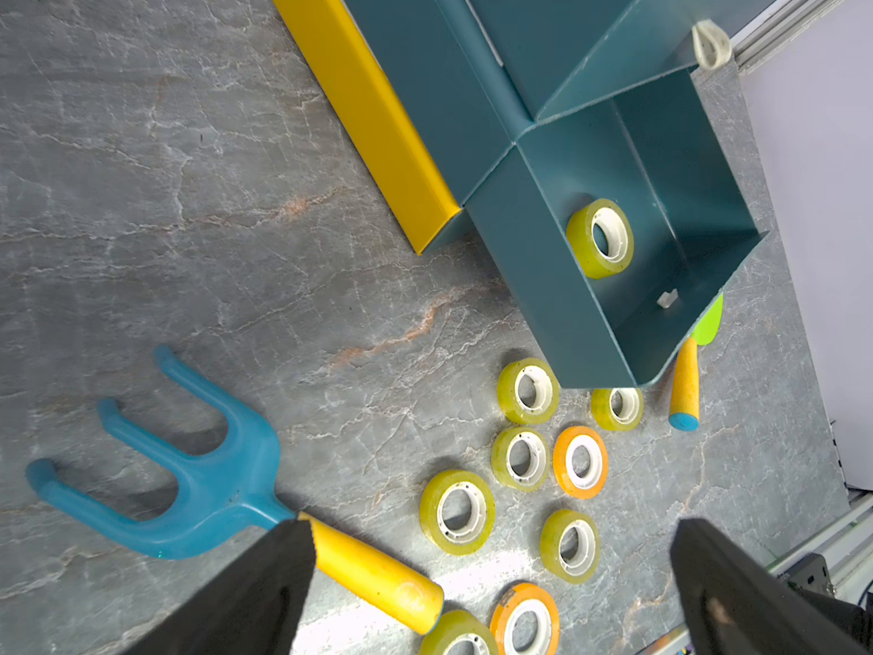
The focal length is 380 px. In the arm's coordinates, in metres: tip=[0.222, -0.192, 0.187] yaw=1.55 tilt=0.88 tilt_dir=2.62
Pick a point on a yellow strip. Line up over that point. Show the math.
Yellow strip: at (335, 49)
Spot straight below the gripper: (347, 478)
Gap right in the image: about -0.040 m
Gap up in the image: about 0.241 m
Image right, in the arm's axes = (cos(yaw), sin(yaw)) = (cos(1.55), sin(1.55)) = (0.021, 1.000)
Image up, in the arm's axes = (-sin(yaw), cos(yaw)) = (-1.000, 0.021)
Move = gap right * image right + gap up * image up = -0.040 * (0.021, 1.000) + 0.241 * (-1.000, 0.021) = (-0.242, -0.035) m
Goal = tip + move = (0.222, -0.192) + (-0.242, -0.035) = (-0.020, -0.227) m
Length of the move = sqrt((-0.242)^2 + (-0.035)^2) = 0.245 m
Lined up before the move (within 0.02 m)? 0.245 >= 0.02, so no
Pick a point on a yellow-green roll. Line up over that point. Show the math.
Yellow-green roll: at (604, 215)
Spot straight below the gripper: (347, 478)
Gap right in the image: about 0.134 m
Gap up in the image: about 0.160 m
Image right, in the arm's axes = (cos(yaw), sin(yaw)) = (cos(1.55), sin(1.55)) = (0.021, 1.000)
Image up, in the arm's axes = (-sin(yaw), cos(yaw)) = (-1.000, 0.021)
Move = gap right * image right + gap up * image up = 0.134 * (0.021, 1.000) + 0.160 * (-1.000, 0.021) = (-0.157, 0.137) m
Goal = tip + move = (0.222, -0.192) + (-0.157, 0.137) = (0.065, -0.055) m
Length of the move = sqrt((-0.157)^2 + 0.137^2) = 0.208 m
Lined up before the move (within 0.02 m)? 0.208 >= 0.02, so no
